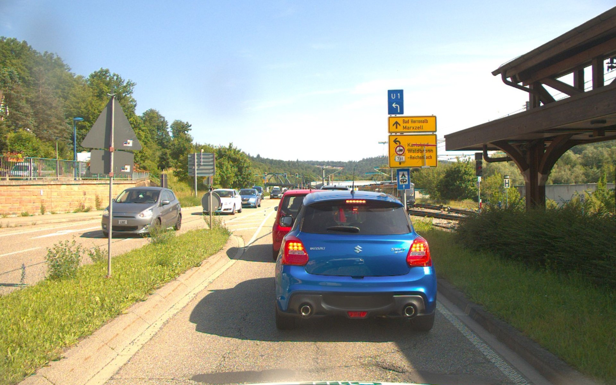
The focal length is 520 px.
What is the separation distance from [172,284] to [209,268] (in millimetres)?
1883

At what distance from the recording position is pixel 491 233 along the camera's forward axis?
10601 millimetres

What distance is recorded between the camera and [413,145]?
19231mm

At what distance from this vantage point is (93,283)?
7071 millimetres

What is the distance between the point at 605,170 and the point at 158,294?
3010 inches

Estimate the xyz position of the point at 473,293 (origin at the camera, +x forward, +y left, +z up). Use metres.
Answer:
(6.91, -2.13, -1.32)

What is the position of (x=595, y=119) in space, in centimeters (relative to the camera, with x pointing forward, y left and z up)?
(901, -491, 115)

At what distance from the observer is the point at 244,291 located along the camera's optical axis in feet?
25.1

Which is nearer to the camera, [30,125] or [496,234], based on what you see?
[496,234]

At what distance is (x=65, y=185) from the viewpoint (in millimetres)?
26678

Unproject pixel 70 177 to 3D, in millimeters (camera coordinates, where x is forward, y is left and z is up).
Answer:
(27656, 12939, 598)

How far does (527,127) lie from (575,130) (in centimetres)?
99

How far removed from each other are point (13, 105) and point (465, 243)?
75.2 m

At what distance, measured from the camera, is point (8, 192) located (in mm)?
22370

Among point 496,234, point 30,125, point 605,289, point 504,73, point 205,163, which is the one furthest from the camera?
point 30,125

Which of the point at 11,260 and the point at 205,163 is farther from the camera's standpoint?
the point at 205,163

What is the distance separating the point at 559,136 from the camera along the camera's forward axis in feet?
39.2

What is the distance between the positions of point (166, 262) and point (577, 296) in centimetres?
623

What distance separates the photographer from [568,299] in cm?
619

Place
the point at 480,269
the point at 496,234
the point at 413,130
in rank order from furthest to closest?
1. the point at 413,130
2. the point at 496,234
3. the point at 480,269

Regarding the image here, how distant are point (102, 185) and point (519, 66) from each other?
1012 inches

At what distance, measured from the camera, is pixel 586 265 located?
7.02m

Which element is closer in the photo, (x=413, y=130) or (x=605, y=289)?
(x=605, y=289)
